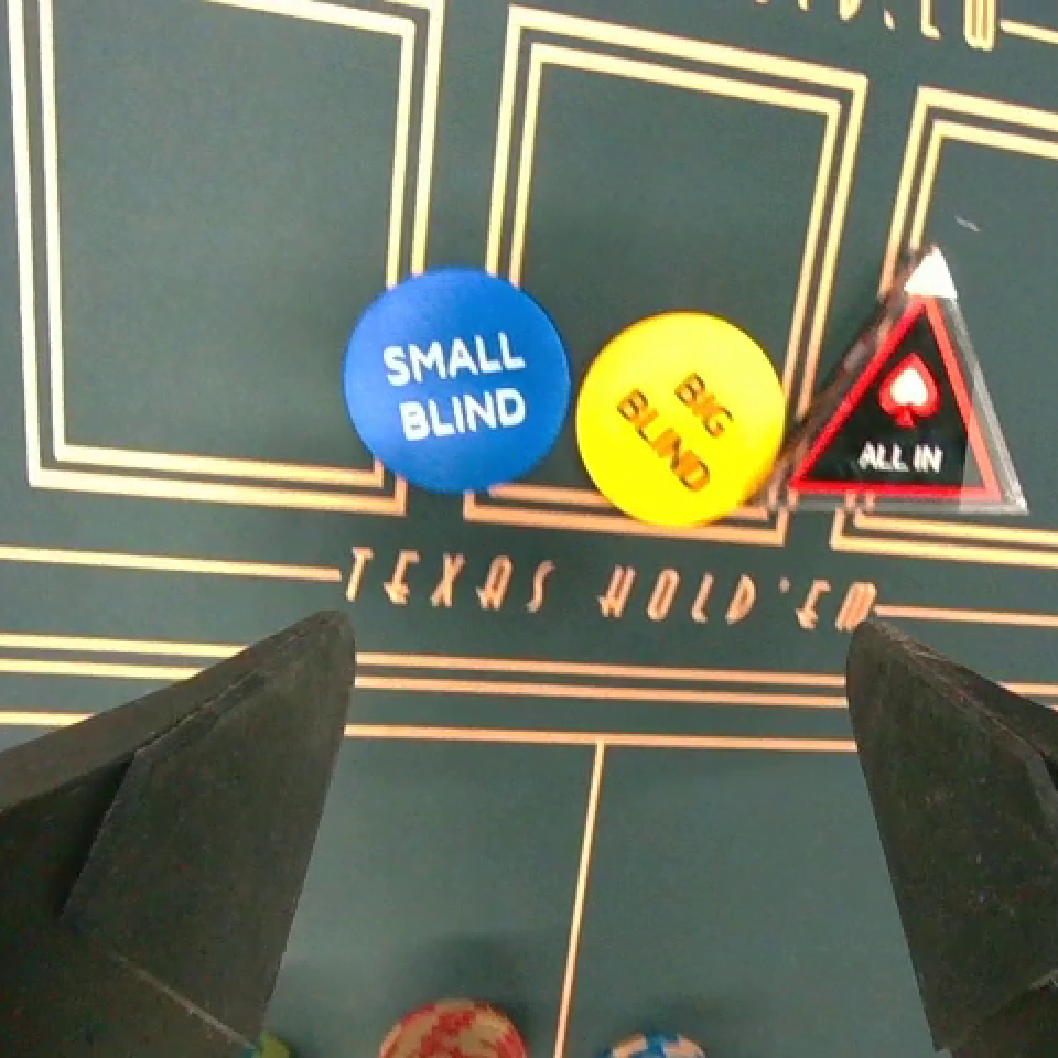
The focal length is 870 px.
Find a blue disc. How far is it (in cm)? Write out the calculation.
Pixel: (457, 384)
Endpoints: (344, 381), (569, 381)
Size in the image = 569 - 344 = 225 px
Real size ≈ 4.8 cm
Distance = focal length · real size / size in the image = 870 · 4.8 / 225 = 18.6 cm
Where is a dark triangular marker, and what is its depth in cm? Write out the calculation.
Pixel: (898, 430)
Endpoints: (787, 443), (982, 379)
Size in the image = √((982 - 787)² + (443 - 379)²) = 205 px
Real size ≈ 4.9 cm
Distance = focal length · real size / size in the image = 870 · 4.9 / 205 = 20.8 cm
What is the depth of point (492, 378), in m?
0.189
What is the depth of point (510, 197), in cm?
18.4
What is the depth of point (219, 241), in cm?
17.7
